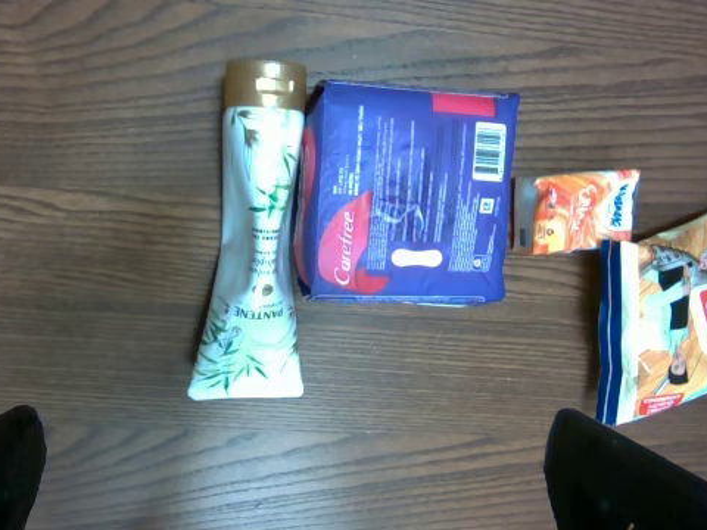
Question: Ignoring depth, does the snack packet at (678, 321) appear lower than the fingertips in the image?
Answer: Nope.

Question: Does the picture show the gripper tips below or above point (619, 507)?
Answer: In the picture, the gripper tips are above point (619, 507).

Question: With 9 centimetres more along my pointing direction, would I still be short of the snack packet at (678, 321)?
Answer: Yep.

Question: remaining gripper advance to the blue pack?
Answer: Estimated 18.6 centimetres.

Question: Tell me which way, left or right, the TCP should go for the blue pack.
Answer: Right, as far as I can tell.

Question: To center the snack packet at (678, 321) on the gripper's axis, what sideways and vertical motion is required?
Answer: To line the gripper up with the snack packet at (678, 321) in its own frame, it should move 26.9 centimetres to the right and 10.6 centimetres down.

